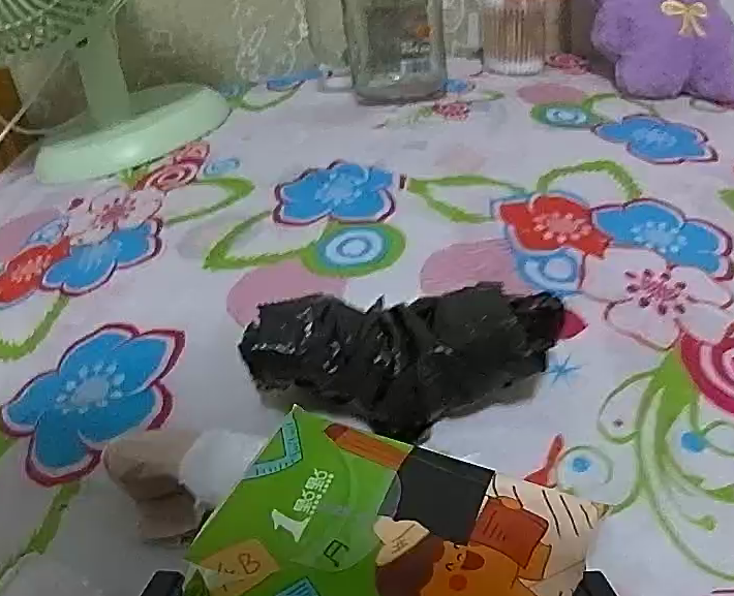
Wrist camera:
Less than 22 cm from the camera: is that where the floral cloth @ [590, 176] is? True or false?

false

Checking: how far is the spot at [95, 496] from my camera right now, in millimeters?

~197 mm

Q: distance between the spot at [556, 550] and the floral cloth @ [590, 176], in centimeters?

~29.1 cm

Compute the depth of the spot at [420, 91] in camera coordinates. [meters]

~0.471 m

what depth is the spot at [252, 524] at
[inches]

~4.4 in

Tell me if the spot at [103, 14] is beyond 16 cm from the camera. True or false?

true

